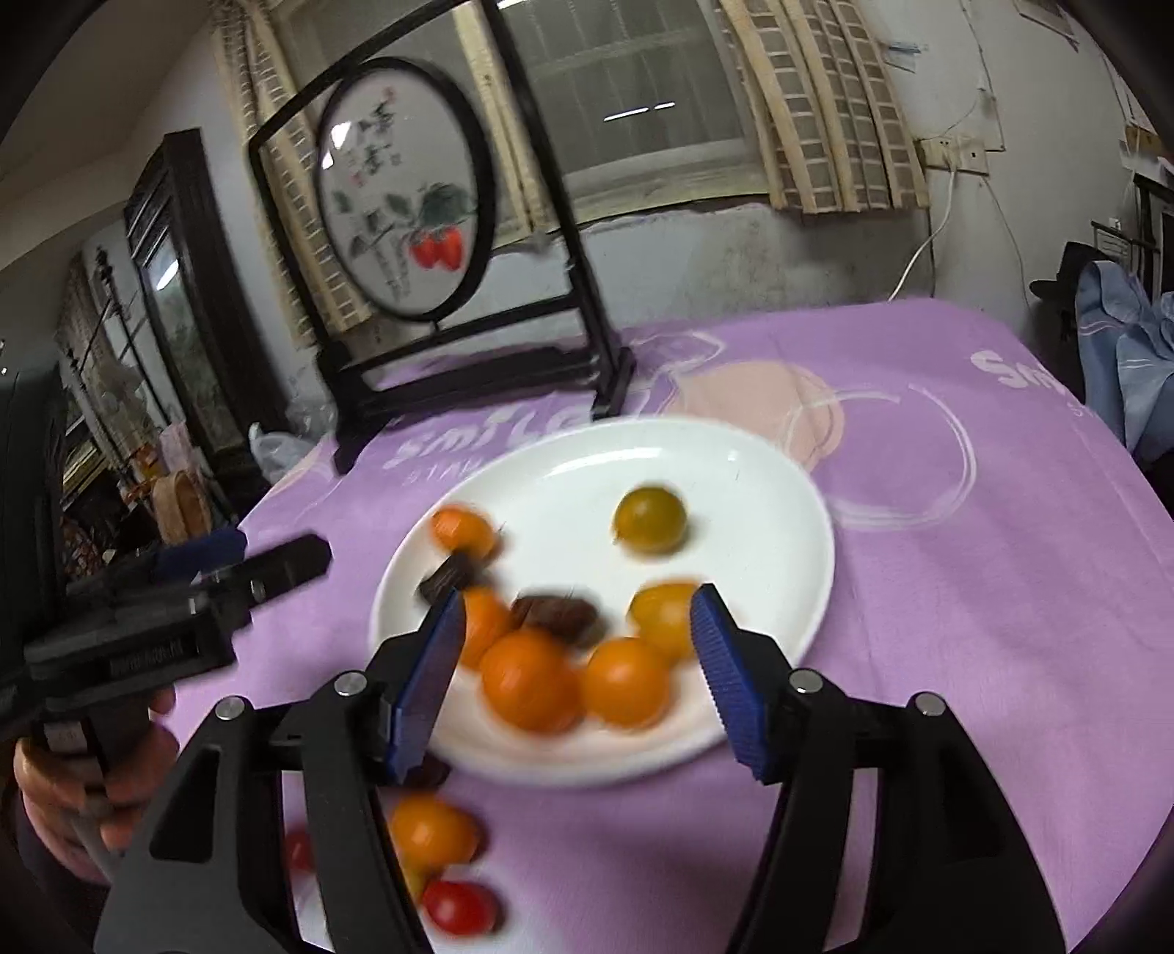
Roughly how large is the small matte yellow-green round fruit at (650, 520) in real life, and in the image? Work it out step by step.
True size ~ 4.0 cm
Opposite edges: (613, 520), (687, 520)
Size in pixels = 687 - 613 = 74 px
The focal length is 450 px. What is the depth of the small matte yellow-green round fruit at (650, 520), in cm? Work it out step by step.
Depth = focal length * true size / size in pixels = 450 * 4.0 / 74 = 24.3 cm
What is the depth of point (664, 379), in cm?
42.0
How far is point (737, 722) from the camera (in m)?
0.079
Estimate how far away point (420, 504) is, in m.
0.369
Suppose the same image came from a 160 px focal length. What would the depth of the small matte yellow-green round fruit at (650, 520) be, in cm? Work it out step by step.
Depth = focal length * true size / size in pixels = 160 * 4.0 / 74 = 8.6 cm
